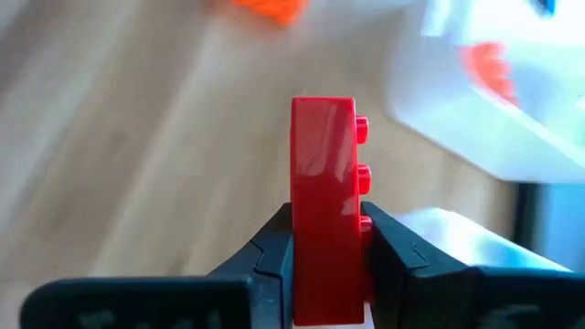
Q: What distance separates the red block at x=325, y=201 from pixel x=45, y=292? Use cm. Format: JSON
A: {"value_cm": 6.3}
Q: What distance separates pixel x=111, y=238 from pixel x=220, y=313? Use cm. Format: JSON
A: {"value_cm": 15.6}
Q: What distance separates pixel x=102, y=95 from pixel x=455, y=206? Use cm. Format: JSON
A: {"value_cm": 28.6}
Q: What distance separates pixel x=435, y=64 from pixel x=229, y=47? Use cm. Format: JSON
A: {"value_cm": 13.5}
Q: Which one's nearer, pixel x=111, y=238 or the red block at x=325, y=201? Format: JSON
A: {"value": "red block at x=325, y=201"}
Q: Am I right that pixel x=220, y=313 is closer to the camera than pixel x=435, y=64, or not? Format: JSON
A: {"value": true}
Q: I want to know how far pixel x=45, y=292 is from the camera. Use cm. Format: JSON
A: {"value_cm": 3.5}
